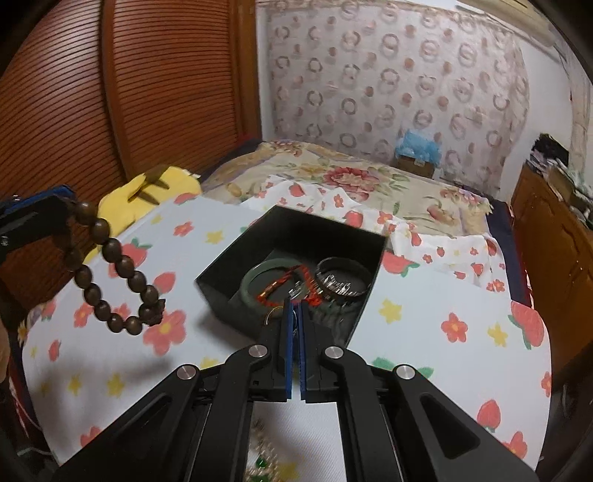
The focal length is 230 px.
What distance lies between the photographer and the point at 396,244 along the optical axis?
1.961 feet

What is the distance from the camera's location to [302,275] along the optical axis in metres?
0.218

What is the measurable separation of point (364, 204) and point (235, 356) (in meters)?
0.900

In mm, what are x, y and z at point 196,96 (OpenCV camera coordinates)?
(-462, -723, 819)

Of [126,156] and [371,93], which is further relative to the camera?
[371,93]

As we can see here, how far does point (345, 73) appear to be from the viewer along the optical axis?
144.8cm

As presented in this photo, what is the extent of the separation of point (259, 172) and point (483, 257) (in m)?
0.993

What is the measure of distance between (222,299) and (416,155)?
6.146ft

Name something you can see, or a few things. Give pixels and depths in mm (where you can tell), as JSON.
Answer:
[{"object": "open black box", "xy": [219, 267], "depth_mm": 197}, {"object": "green bangle", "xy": [254, 273]}, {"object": "dark studded bracelet", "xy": [343, 278]}, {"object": "small metal ring", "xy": [274, 314]}, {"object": "green stone", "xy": [261, 462]}]

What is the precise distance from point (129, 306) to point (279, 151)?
3.913ft

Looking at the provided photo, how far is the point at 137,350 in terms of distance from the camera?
0.178 metres

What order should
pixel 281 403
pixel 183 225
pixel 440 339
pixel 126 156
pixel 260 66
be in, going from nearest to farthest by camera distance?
pixel 281 403 → pixel 440 339 → pixel 183 225 → pixel 126 156 → pixel 260 66

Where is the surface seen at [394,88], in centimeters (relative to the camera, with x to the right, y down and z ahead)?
(79.2, -129.9, 136.5)

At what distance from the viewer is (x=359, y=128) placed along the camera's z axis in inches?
68.14

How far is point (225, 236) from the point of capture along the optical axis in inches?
12.09

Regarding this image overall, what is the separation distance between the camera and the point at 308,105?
179.3 centimetres

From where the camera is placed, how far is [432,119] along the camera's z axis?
137.7 cm

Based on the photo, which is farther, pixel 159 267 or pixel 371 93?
pixel 371 93
